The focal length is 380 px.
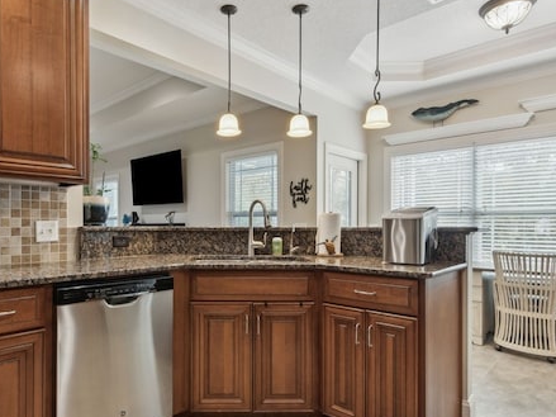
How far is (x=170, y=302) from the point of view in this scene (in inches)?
79.6

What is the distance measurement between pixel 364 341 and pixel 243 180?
330cm

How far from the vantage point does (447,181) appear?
4707mm

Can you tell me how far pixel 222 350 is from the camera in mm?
2137

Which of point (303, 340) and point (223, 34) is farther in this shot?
point (223, 34)

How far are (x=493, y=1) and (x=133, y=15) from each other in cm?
261

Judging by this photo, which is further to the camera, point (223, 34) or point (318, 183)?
point (318, 183)

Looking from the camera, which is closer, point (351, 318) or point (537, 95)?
point (351, 318)

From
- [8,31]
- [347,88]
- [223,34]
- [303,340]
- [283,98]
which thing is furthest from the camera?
[347,88]

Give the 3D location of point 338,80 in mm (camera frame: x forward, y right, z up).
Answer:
(4140, 619, 1350)

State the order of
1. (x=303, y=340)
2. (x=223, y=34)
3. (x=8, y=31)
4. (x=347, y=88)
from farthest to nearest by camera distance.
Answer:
1. (x=347, y=88)
2. (x=223, y=34)
3. (x=303, y=340)
4. (x=8, y=31)

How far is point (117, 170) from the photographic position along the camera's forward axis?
6886mm

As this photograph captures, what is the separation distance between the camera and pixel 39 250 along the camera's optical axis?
6.67 feet

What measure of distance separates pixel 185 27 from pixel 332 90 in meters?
2.09

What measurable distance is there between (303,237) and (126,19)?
75.4 inches

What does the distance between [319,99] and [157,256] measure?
103 inches

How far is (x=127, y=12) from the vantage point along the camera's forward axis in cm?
233

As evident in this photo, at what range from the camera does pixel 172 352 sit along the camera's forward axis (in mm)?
2038

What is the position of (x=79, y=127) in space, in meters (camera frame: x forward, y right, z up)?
(1.90, -1.06, 0.43)

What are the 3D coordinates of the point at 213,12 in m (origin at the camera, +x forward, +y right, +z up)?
(2.67, -0.47, 1.39)

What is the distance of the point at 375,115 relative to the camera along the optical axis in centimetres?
261

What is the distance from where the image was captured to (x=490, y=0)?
3056 mm

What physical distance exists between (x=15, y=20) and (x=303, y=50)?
2.29 metres
